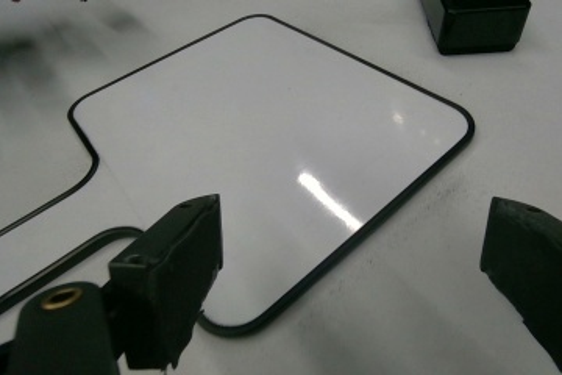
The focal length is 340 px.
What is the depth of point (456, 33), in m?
0.204
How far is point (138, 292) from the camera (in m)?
0.061
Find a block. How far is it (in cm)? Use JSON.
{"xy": [476, 24], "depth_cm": 20.0}
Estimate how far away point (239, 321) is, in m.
0.125
